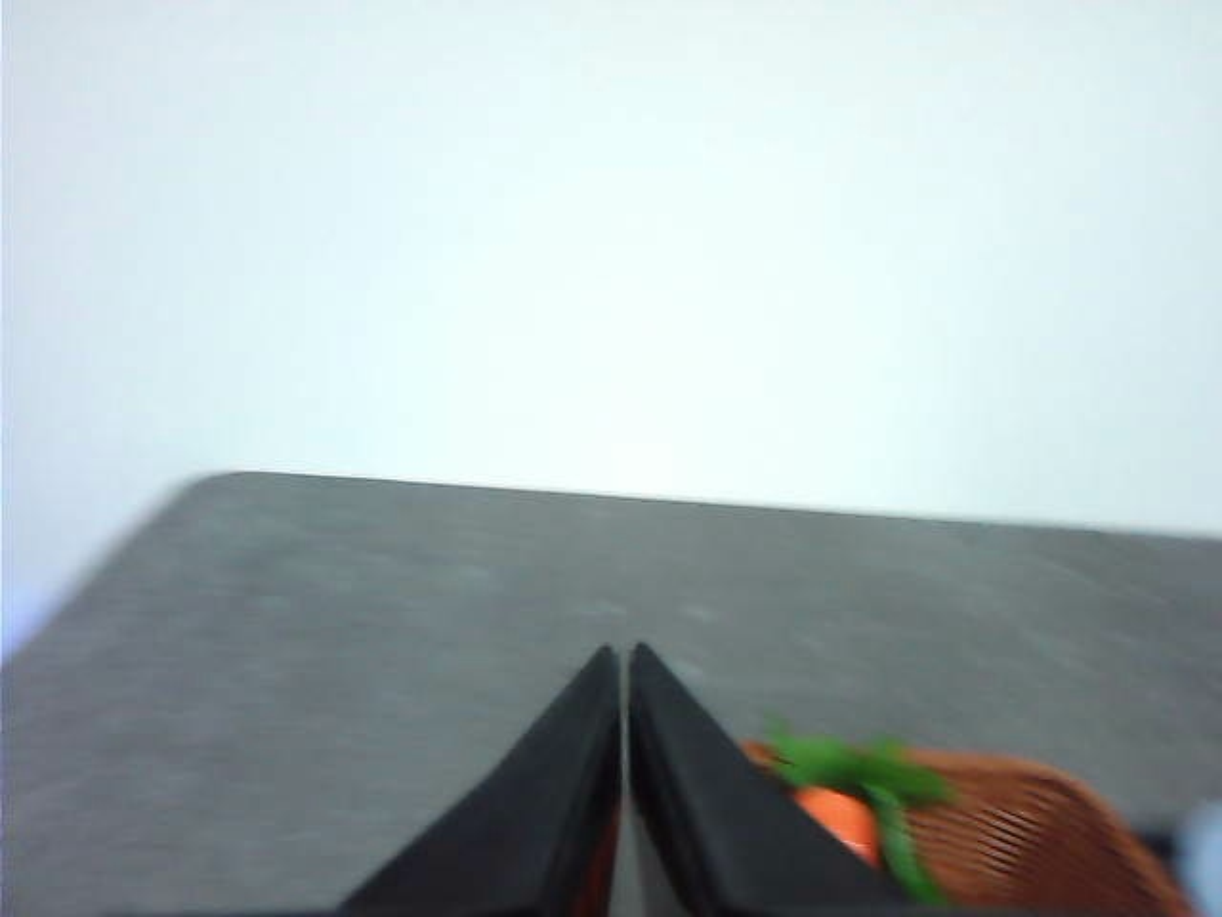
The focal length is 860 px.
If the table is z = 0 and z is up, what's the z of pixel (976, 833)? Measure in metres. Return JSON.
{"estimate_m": 0.031}

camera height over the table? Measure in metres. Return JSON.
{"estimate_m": 0.342}

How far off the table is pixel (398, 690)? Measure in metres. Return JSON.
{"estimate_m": 0.000}

